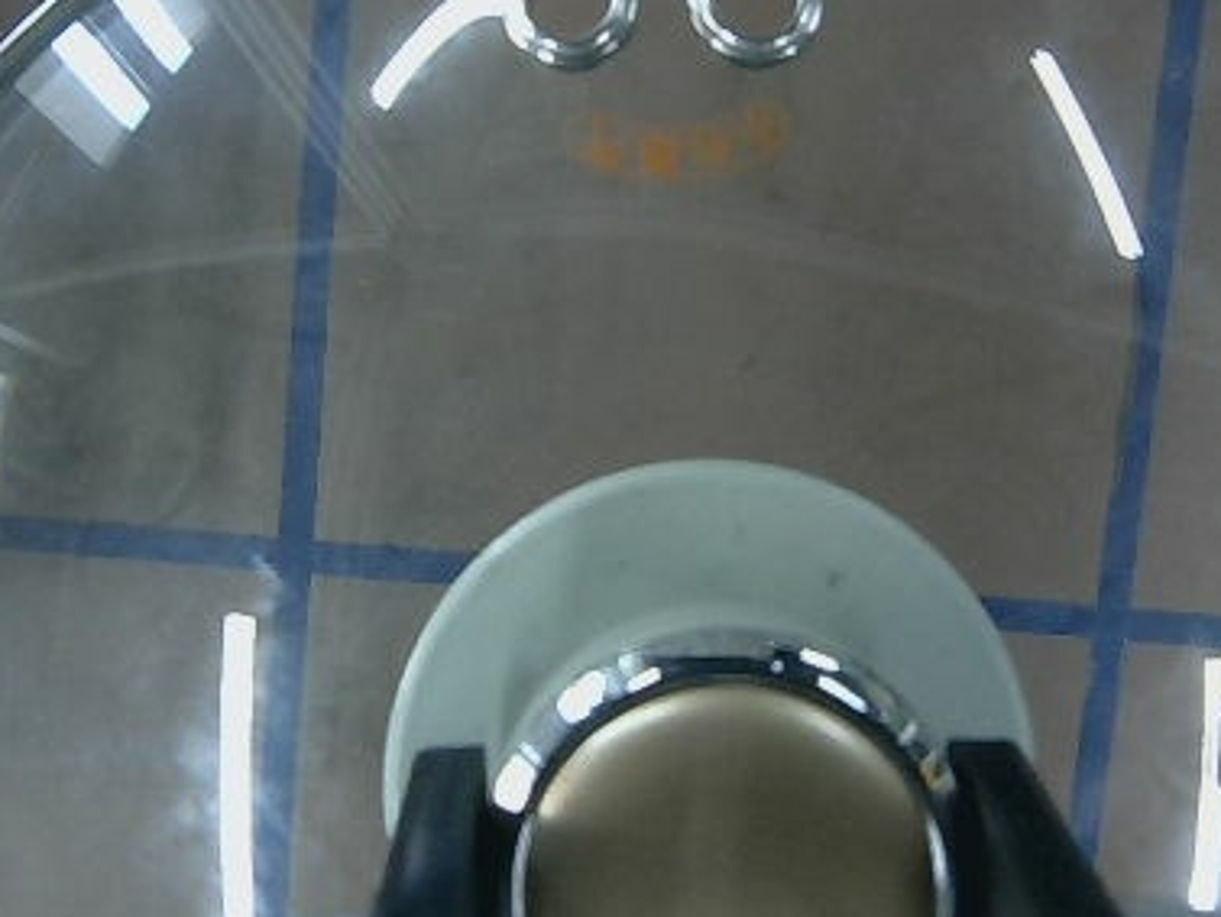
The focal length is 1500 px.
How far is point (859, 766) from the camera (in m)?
0.14
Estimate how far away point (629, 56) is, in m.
0.24
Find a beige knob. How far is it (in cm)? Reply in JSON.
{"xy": [727, 873], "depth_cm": 13.5}
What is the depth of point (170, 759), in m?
0.24
